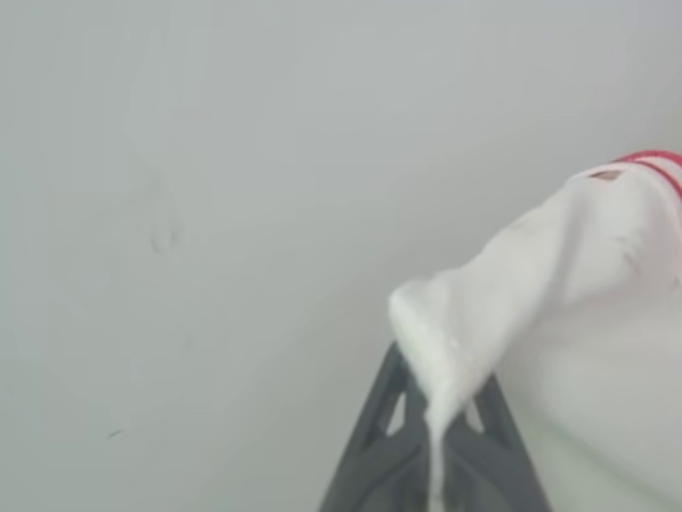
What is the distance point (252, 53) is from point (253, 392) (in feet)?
0.756

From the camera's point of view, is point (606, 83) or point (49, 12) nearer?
point (49, 12)

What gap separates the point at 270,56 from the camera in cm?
38.9

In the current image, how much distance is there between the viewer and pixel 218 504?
0.498 meters

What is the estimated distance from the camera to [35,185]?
0.386 metres

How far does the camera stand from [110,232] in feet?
1.327

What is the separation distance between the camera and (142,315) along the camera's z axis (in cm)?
42.8

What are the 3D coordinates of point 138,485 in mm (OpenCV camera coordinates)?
(-145, 166, 474)

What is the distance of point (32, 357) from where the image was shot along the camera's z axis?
1.381 ft

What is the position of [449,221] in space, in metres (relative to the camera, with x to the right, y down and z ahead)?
(0.078, -0.026, 0.456)

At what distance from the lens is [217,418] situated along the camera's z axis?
46.8 cm

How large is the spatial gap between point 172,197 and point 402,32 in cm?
17.3

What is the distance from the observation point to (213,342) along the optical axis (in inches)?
17.58

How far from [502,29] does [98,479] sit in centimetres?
41.3

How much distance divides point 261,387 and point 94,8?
0.843 feet

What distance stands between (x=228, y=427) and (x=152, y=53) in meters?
0.256

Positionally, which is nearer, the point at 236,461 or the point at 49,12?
the point at 49,12

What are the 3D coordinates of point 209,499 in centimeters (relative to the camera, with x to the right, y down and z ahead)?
(-10.1, 18.7, 49.4)

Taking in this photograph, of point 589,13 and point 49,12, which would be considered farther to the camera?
point 589,13

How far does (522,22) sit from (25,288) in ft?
1.147

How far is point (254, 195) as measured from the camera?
41.6 centimetres
